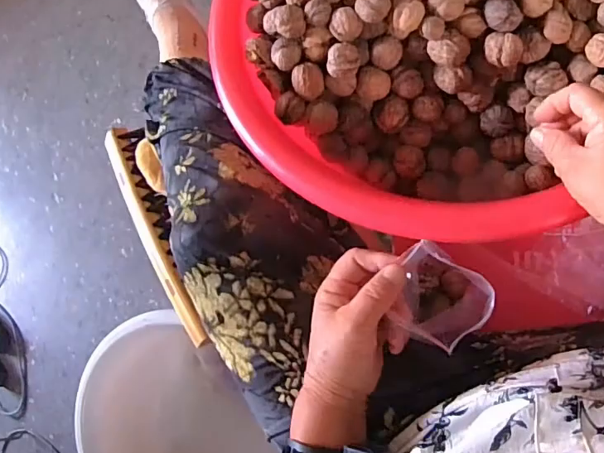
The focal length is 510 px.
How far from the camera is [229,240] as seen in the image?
47.4cm

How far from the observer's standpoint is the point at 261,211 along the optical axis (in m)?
0.508

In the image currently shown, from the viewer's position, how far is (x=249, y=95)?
1.539 ft

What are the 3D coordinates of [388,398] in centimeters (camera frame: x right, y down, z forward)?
(6.9, 15.9, 44.8)

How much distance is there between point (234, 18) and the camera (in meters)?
0.501

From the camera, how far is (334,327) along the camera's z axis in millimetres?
398

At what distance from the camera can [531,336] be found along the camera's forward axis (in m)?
0.513

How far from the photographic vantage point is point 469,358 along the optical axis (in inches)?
17.83

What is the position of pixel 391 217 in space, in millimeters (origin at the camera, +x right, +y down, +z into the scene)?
(74, -8, 417)

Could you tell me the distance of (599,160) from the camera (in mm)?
305

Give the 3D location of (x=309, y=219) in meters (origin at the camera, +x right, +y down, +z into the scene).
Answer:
(0.008, -0.008, 0.547)

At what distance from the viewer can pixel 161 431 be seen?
0.856 meters
